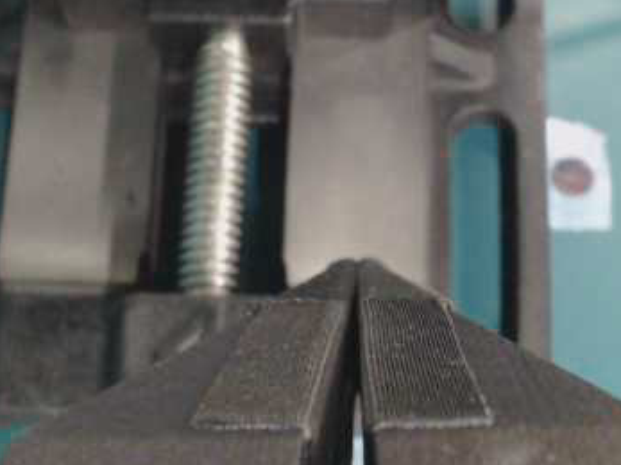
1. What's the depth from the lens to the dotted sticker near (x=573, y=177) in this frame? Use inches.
Looks like 11.6 inches.
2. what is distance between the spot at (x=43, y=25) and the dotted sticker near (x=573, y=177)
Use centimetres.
Estimated: 13.8 centimetres.
